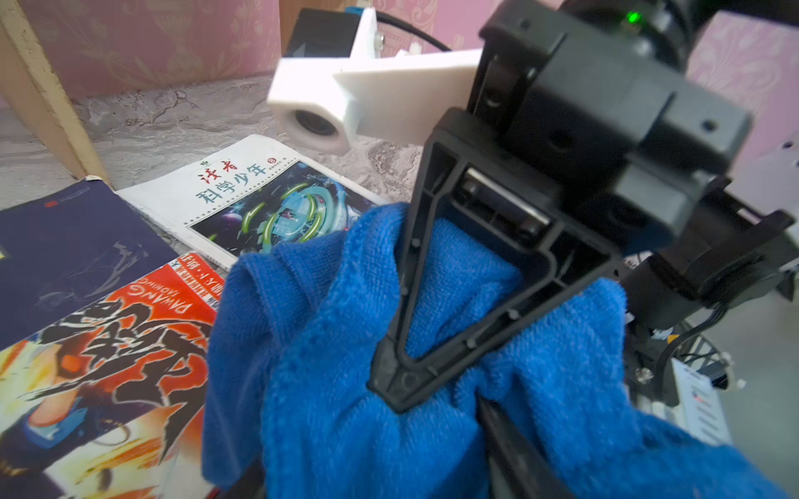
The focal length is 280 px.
Which way should the end effector shift to line up with the cover at (x=79, y=246), left or right?
left

How far is the book at (x=254, y=198) displaced sideways from the gripper fingers?
0.165 m to the left

Project the fingertip-to-cover at (x=79, y=246) vector onto the approach axis: how long is it?
around 0.141 m

What is the depth value of the book at (x=254, y=198)?
around 0.325 m

